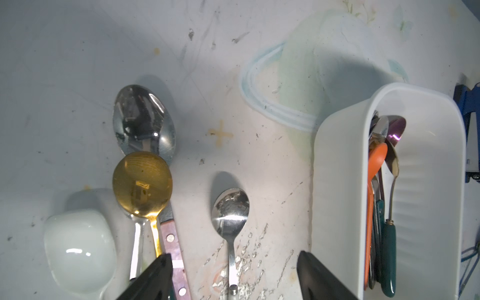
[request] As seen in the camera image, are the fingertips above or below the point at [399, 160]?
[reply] Below.
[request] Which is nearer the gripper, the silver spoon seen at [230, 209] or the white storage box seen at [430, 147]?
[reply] The silver spoon.
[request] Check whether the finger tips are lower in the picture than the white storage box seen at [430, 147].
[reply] Yes.
